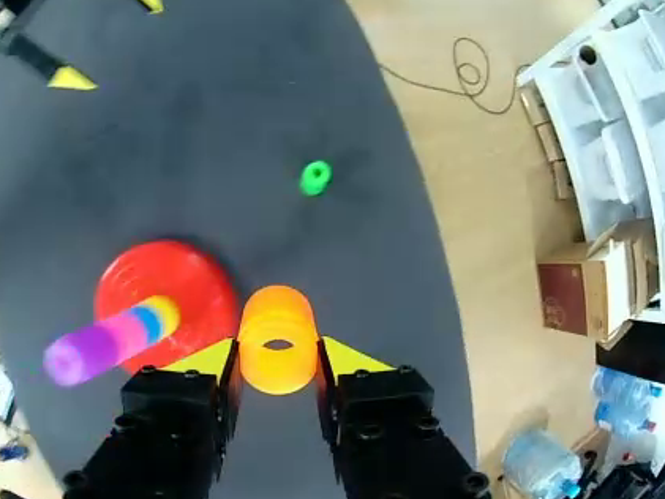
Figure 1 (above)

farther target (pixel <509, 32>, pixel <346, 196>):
pixel <509, 32>
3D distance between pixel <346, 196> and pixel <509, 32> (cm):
165
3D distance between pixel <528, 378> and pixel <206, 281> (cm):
153
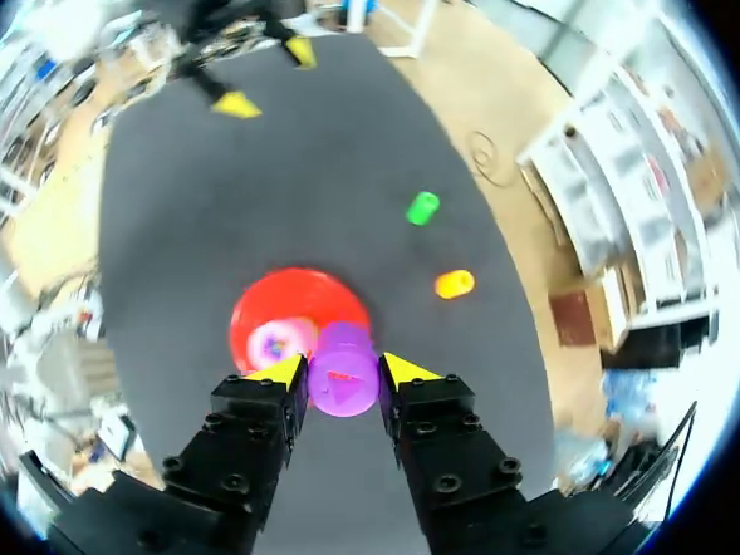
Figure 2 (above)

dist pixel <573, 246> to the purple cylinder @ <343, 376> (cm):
181
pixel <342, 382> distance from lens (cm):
11
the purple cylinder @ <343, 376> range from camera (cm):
11
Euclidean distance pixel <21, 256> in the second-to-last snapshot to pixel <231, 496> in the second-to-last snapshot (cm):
46
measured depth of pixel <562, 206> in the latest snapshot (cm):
121
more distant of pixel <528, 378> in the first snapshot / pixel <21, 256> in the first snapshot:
pixel <528, 378> in the first snapshot
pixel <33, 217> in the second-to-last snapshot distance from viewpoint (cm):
32
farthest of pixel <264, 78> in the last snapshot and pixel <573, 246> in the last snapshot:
pixel <573, 246> in the last snapshot
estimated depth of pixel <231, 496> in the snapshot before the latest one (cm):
37
